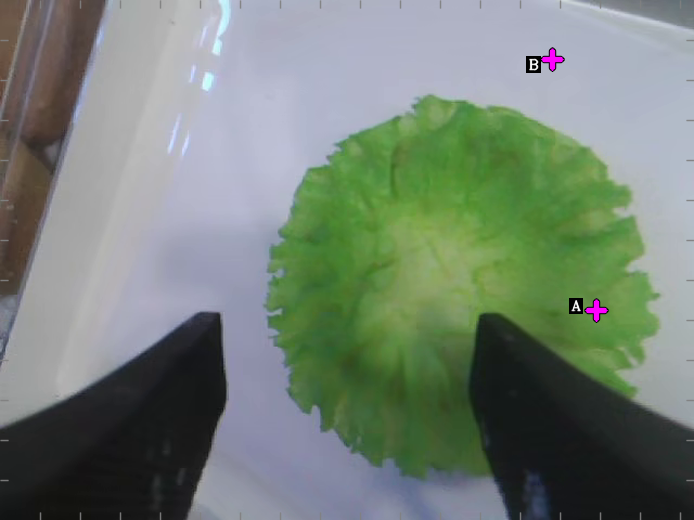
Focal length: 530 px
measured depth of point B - 17.0 centimeters.
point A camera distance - 15.0 centimeters.
